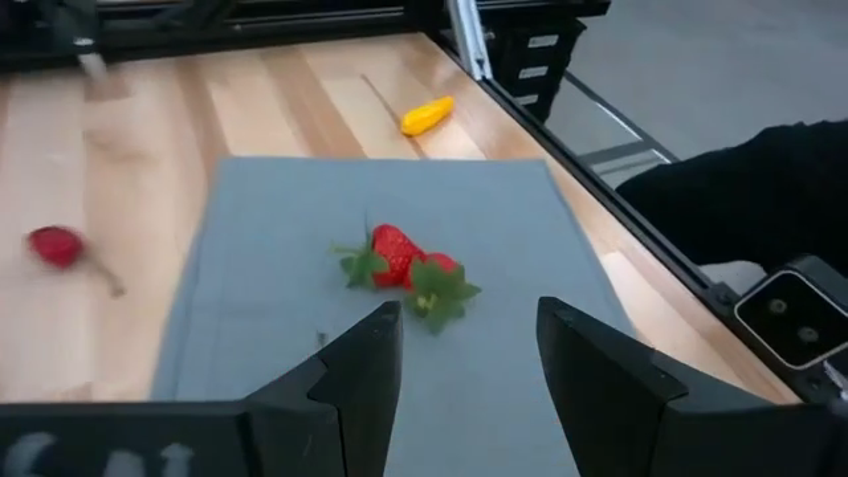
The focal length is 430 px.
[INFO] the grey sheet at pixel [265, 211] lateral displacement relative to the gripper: left: 0.112 m
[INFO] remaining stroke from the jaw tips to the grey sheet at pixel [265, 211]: 0.159 m
